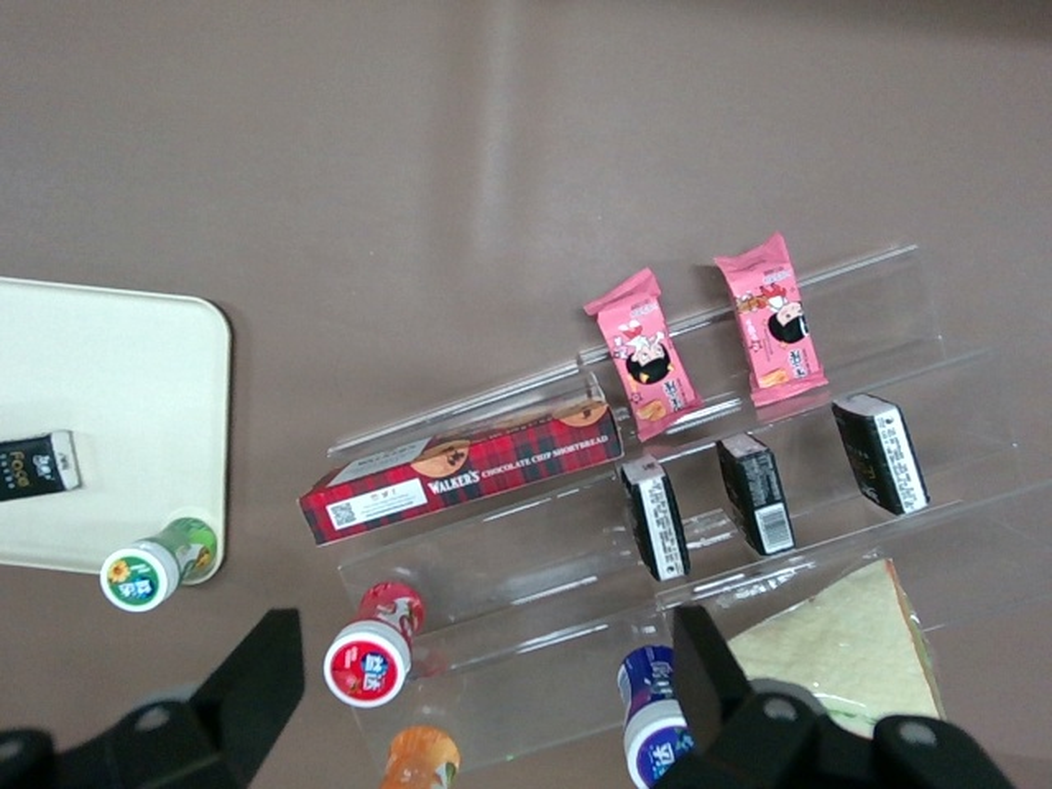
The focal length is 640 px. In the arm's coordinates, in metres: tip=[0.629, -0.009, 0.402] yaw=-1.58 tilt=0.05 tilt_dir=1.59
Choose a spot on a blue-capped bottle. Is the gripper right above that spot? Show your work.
Blue-capped bottle: at (653, 742)
Spot straight below the gripper: (544, 409)
Gap right in the image ≈ 0.063 m
Gap up in the image ≈ -0.167 m
Image right, in the arm's axes = (cos(yaw), sin(yaw)) = (cos(-1.58), sin(-1.58)) = (-0.009, -1.000)
Image up, in the arm's axes = (-sin(yaw), cos(yaw)) = (1.000, -0.009)
Move = gap right * image right + gap up * image up = 0.063 * (-0.009, -1.000) + (-0.167) * (1.000, -0.009) = (-0.168, -0.061) m
New position = tip + move = (0.629, -0.009) + (-0.168, -0.061) = (0.461, -0.070) m
Distance to move = sqrt((-0.168)^2 + (-0.061)^2) = 0.179 m
Lined up (within 0.02 m)? 0.179 >= 0.02, so no
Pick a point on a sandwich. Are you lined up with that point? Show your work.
Sandwich: at (832, 656)
Spot straight below the gripper: (544, 409)
Gap right in the image ≈ 0.171 m
Gap up in the image ≈ -0.132 m
Image right, in the arm's axes = (cos(yaw), sin(yaw)) = (cos(-1.58), sin(-1.58)) = (-0.009, -1.000)
Image up, in the arm's axes = (-sin(yaw), cos(yaw)) = (1.000, -0.009)
Move = gap right * image right + gap up * image up = 0.171 * (-0.009, -1.000) + (-0.132) * (1.000, -0.009) = (-0.134, -0.170) m
New position = tip + move = (0.629, -0.009) + (-0.134, -0.170) = (0.495, -0.179) m
Distance to move = sqrt((-0.134)^2 + (-0.170)^2) = 0.216 m
Lined up (within 0.02 m)? 0.216 >= 0.02, so no
